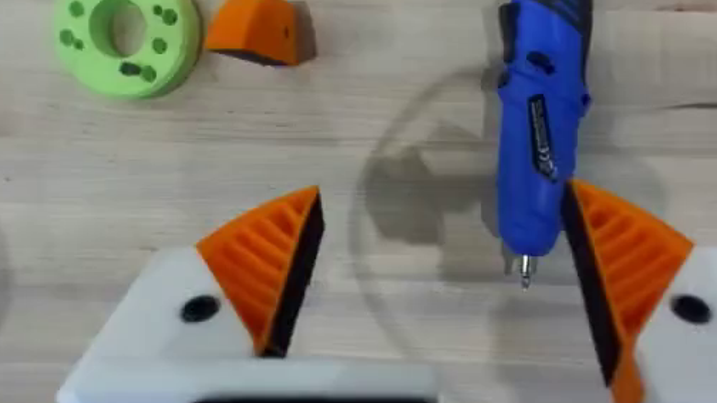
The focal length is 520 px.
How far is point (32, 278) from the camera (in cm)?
37.4
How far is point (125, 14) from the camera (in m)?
0.347
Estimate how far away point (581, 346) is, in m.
0.356
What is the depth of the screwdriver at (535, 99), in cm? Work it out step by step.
Actual size: about 5.1 cm
Opposite edges: (499, 99), (586, 101)
Apparent size = sqrt((586 - 499)^2 + (101 - 99)^2) = 87 px
Distance = focal length * actual size / apparent size = 520 * 5.1 / 87 = 30.5 cm
